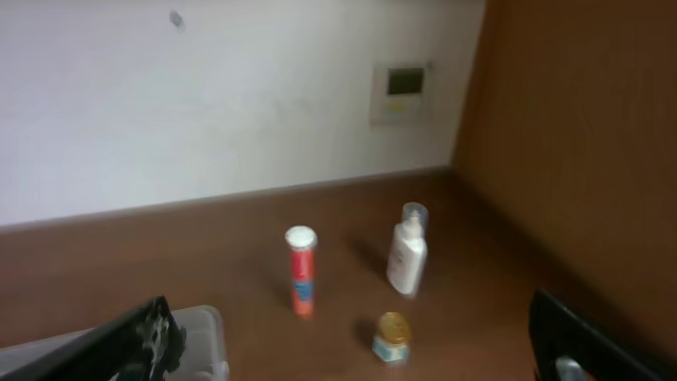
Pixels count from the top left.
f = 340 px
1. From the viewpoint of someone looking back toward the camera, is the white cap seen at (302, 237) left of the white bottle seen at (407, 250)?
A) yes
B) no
B
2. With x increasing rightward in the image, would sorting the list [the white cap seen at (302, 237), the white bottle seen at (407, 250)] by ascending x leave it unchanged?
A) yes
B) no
A
